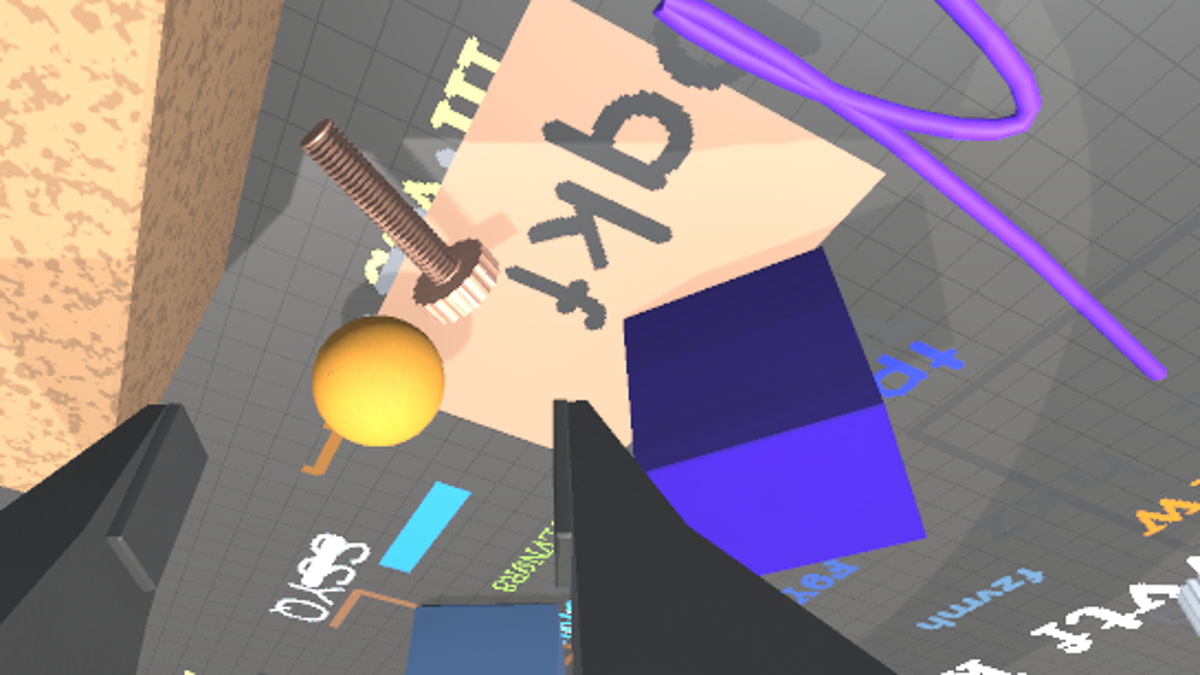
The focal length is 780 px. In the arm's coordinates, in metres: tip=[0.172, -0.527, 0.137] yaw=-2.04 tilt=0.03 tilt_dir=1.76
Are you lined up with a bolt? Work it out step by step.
Bolt: at (445, 269)
Spot straight below the gripper: (418, 234)
Offset right in the picture ≈ 0.005 m
Offset up in the picture ≈ -0.008 m
Picture right, in the arm's axes = (cos(yaw), sin(yaw)) = (cos(-2.04), sin(-2.04)) = (-0.452, -0.892)
Picture up, in the arm's axes = (-sin(yaw), cos(yaw)) = (0.892, -0.452)
Move = offset right * picture right + offset up * picture up = 0.005 * (-0.452, -0.892) + (-0.008) * (0.892, -0.452) = (-0.009, -0.001) m
Goal = tip + move = (0.172, -0.527) + (-0.009, -0.001) = (0.163, -0.528) m
Distance to move = sqrt((-0.009)^2 + (-0.001)^2) = 0.009 m
Lined up (within 0.02 m)? 0.009 < 0.02, so yes
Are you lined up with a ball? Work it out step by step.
Ball: at (379, 381)
Spot straight below the gripper: (418, 234)
Offset right in the picture ≈ -0.010 m
Offset up in the picture ≈ -0.027 m
Picture right, in the arm's axes = (cos(yaw), sin(yaw)) = (cos(-2.04), sin(-2.04)) = (-0.452, -0.892)
Picture up, in the arm's axes = (-sin(yaw), cos(yaw)) = (0.892, -0.452)
Move = offset right * picture right + offset up * picture up = -0.010 * (-0.452, -0.892) + (-0.027) * (0.892, -0.452) = (-0.020, 0.021) m
Goal = tip + move = (0.172, -0.527) + (-0.020, 0.021) = (0.152, -0.506) m
Distance to move = sqrt((-0.020)^2 + 0.021^2) = 0.029 m
Lined up (within 0.02 m)? 0.029 >= 0.02, so no
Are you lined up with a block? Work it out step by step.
Block: at (768, 421)
Spot straight below the gripper: (418, 234)
Offset right in the picture ≈ 0.068 m
Offset up in the picture ≈ -0.019 m
Picture right, in the arm's axes = (cos(yaw), sin(yaw)) = (cos(-2.04), sin(-2.04)) = (-0.452, -0.892)
Picture up, in the arm's axes = (-sin(yaw), cos(yaw)) = (0.892, -0.452)
Move = offset right * picture right + offset up * picture up = 0.068 * (-0.452, -0.892) + (-0.019) * (0.892, -0.452) = (-0.048, -0.052) m
Goal = tip + move = (0.172, -0.527) + (-0.048, -0.052) = (0.124, -0.579) m
Distance to move = sqrt((-0.048)^2 + (-0.052)^2) = 0.071 m
Lined up (within 0.02 m)? 0.071 >= 0.02, so no
